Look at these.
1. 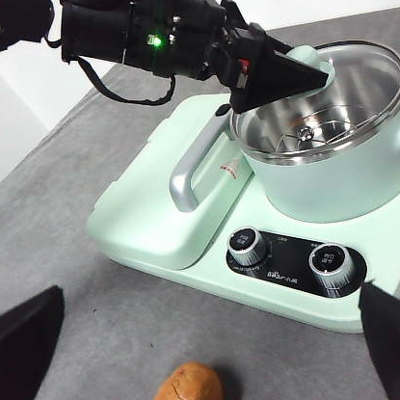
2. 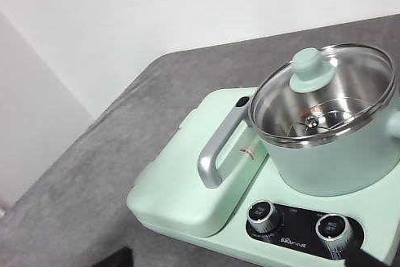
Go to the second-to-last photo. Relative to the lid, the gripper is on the left.
